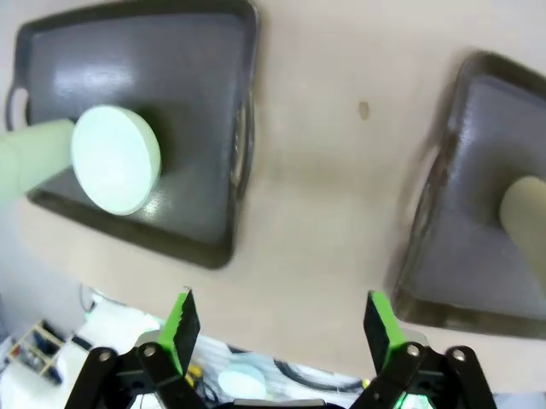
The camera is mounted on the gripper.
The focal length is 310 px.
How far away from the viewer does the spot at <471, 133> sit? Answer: roughly 240 millimeters
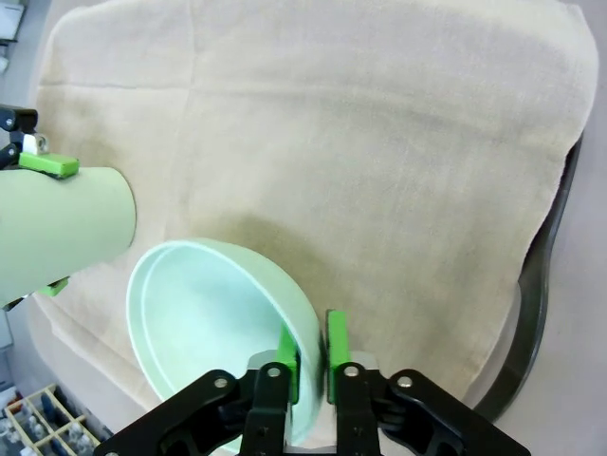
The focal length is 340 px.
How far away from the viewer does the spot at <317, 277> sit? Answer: roughly 177 millimeters
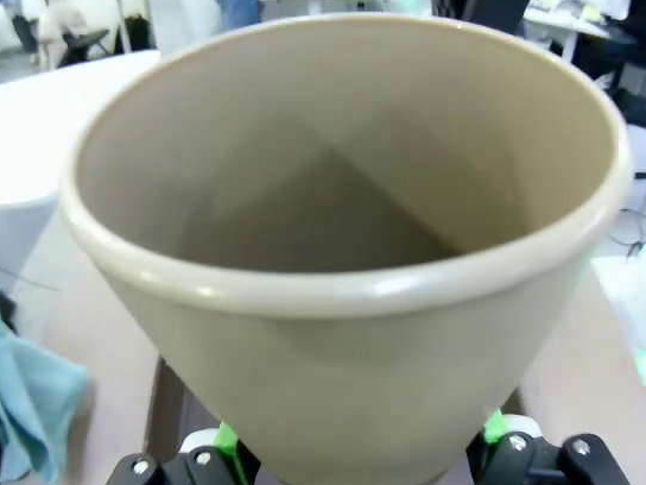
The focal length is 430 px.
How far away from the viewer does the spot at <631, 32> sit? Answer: roughly 1597 millimeters
